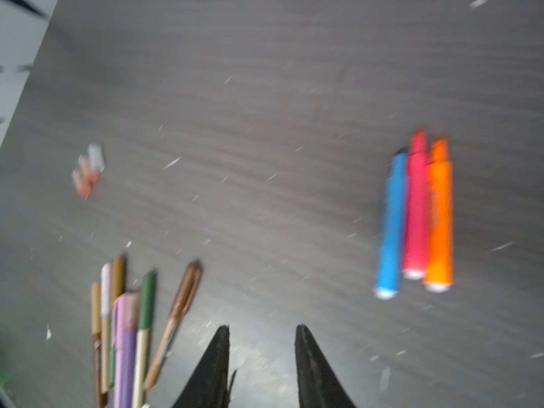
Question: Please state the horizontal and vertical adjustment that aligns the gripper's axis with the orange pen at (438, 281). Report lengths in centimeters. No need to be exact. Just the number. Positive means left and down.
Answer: [-13, 4]

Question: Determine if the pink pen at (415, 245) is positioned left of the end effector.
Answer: No.

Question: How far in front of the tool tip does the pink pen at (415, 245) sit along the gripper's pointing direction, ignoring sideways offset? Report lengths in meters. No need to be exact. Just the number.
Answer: 0.09

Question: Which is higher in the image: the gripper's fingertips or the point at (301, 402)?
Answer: The gripper's fingertips.

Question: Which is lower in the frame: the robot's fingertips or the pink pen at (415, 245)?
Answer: The robot's fingertips.

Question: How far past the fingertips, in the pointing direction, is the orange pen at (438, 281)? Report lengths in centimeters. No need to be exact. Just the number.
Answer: 7

